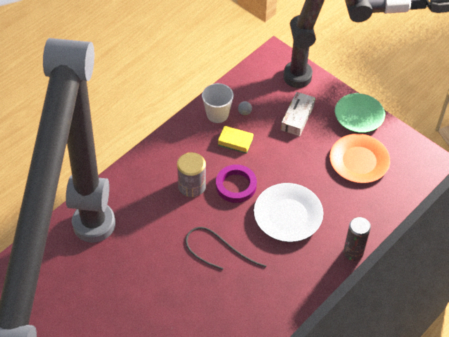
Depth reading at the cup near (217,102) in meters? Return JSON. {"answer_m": 2.54}
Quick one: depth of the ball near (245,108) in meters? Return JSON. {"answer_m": 2.51}
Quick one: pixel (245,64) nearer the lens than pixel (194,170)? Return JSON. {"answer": false}
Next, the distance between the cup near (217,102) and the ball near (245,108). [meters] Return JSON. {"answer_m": 0.09}
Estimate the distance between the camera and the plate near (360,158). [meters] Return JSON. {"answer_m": 2.45}
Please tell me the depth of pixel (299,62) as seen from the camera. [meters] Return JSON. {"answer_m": 2.53}
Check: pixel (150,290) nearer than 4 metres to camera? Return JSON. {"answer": true}
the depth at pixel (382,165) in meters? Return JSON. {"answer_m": 2.42}
